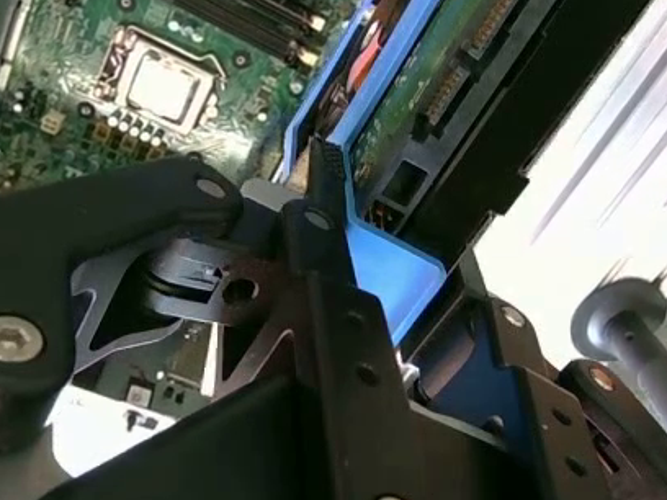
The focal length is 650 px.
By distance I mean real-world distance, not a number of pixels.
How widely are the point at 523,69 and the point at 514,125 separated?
0.41 inches

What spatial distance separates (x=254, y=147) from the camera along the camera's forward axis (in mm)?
433

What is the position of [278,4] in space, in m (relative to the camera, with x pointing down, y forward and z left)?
(-0.145, 0.381, 0.032)

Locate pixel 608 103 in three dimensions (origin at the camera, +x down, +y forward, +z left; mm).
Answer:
(-102, 451, -193)

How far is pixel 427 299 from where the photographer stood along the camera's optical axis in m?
0.133

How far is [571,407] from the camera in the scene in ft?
0.319

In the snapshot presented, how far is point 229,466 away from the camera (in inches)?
2.70

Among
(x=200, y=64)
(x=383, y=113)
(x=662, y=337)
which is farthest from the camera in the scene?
(x=662, y=337)

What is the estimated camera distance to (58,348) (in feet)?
0.225

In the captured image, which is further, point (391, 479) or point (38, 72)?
point (38, 72)

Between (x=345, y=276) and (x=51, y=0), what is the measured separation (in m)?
0.359

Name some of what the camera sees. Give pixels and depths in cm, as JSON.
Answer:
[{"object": "disk", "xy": [466, 26], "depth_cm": 12.1}]

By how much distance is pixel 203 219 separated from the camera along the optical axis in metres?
0.102

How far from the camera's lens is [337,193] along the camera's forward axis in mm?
135

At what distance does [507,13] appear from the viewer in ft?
0.383
